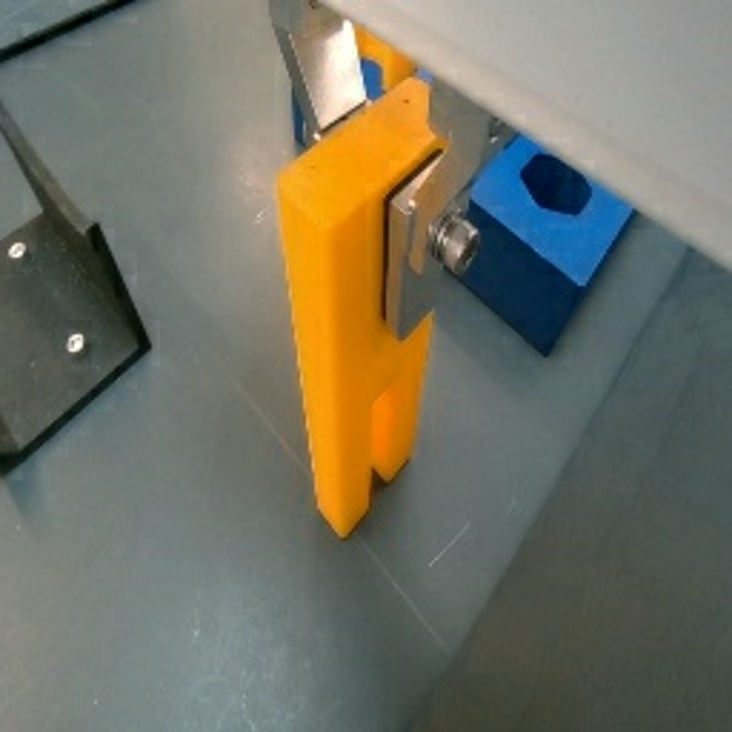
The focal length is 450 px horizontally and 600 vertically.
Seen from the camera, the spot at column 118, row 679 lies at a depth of 19 cm.
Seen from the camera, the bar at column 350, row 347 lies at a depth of 15 cm.
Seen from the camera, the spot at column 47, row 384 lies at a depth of 25 cm.
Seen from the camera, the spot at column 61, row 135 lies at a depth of 34 cm.
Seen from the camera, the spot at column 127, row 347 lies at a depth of 26 cm.
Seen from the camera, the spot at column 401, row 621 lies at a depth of 21 cm.
